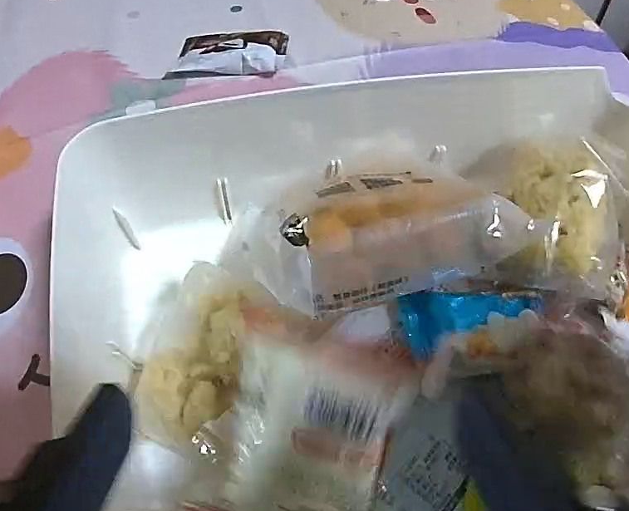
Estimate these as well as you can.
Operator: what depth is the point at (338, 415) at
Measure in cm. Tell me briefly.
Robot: About 19.6 centimetres.
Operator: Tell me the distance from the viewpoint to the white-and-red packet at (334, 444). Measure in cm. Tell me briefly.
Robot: Roughly 19.1 centimetres.
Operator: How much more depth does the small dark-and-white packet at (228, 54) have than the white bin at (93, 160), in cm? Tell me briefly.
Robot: 14.9 centimetres.
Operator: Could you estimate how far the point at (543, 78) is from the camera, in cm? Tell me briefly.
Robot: 23.7 centimetres, roughly.
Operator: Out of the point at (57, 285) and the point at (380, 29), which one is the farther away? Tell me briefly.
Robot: It would be the point at (380, 29).
